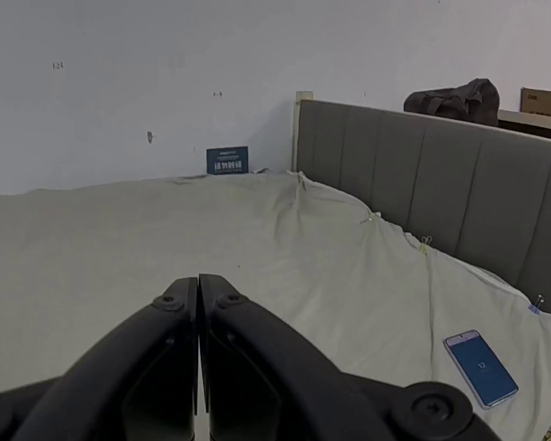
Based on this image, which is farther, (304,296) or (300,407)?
(304,296)

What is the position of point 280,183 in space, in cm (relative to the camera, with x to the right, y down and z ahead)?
(2.0, -12.6, 113.0)

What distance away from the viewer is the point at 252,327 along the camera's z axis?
82mm

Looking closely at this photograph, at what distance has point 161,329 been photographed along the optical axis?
7.8 cm

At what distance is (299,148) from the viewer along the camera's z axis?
1264mm

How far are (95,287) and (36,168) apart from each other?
2.429 feet

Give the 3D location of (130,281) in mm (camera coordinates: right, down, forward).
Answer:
(-273, 131, 592)

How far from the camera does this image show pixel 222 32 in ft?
3.521

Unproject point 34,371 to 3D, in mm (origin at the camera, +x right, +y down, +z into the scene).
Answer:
(-321, 244, 356)

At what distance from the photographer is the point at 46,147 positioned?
0.956 m

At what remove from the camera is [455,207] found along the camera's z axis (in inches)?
25.69

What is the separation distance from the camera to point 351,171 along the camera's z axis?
3.195ft

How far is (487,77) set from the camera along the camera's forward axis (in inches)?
76.05

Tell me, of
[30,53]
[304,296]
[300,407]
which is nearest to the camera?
[300,407]

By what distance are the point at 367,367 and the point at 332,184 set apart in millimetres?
697

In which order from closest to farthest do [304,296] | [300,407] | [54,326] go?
1. [300,407]
2. [54,326]
3. [304,296]

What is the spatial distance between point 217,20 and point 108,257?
3.091 ft

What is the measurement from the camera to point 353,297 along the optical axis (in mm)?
604

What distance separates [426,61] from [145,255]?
68.83 inches

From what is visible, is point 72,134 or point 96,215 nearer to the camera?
point 96,215

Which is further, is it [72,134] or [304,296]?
[72,134]

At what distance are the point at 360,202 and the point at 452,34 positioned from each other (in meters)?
1.543

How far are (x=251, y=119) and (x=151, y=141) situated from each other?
16.39 inches
